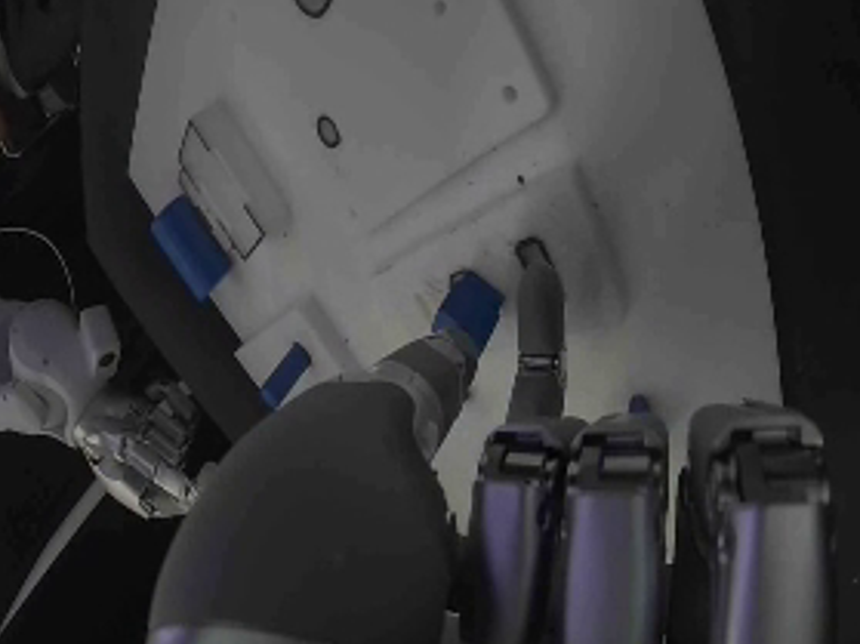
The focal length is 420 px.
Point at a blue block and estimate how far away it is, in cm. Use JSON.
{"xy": [180, 229], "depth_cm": 25.0}
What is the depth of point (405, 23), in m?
0.119
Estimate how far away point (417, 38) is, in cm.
12.1
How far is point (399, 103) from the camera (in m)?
0.139
